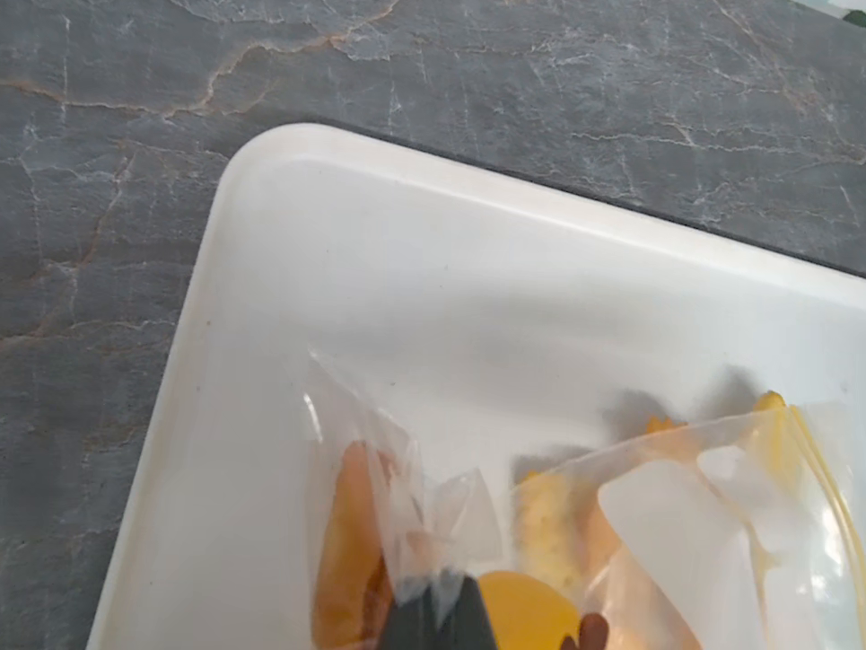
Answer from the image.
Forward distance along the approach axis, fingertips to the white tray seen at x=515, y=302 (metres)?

0.152 metres

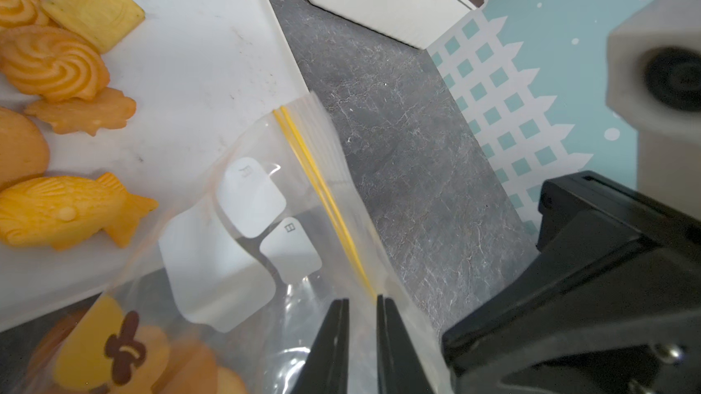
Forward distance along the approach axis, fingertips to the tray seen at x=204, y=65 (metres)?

0.188 metres

